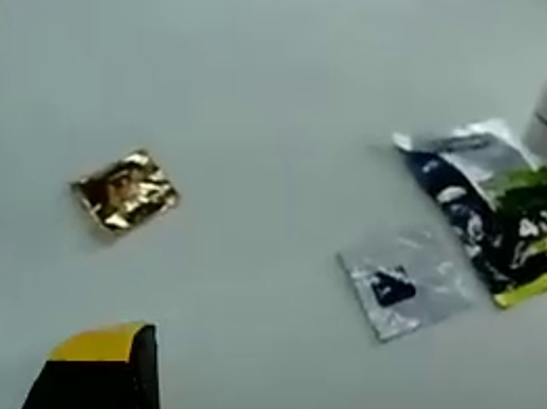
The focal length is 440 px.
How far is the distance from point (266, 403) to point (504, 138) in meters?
0.288

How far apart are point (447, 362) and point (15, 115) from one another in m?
0.381

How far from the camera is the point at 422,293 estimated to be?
0.243m

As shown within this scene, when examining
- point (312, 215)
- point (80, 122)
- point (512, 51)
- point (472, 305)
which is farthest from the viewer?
point (512, 51)

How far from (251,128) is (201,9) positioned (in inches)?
9.22

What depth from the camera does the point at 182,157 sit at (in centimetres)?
31.6

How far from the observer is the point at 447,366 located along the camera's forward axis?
0.691ft

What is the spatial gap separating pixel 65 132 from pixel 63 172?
4.7 cm

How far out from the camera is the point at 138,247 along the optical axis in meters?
0.262

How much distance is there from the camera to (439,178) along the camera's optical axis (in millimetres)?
302

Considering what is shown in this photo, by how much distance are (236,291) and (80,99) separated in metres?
0.233

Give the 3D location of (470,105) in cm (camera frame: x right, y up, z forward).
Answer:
(18.1, 9.1, 37.2)

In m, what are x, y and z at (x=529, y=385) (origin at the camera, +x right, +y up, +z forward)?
(0.130, -0.105, 0.197)

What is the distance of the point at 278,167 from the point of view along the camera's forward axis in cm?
31.0

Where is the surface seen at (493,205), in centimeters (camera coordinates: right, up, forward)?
(15.3, -0.4, 28.3)

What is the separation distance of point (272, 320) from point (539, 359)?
15.1 centimetres

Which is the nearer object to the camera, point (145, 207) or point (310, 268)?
point (310, 268)

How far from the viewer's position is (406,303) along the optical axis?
23.8 cm

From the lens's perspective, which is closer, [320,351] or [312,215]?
[320,351]

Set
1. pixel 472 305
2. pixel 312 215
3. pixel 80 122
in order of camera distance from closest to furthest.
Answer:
pixel 472 305
pixel 312 215
pixel 80 122

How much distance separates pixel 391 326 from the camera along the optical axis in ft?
0.751

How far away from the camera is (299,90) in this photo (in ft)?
1.234

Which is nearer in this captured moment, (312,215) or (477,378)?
(477,378)
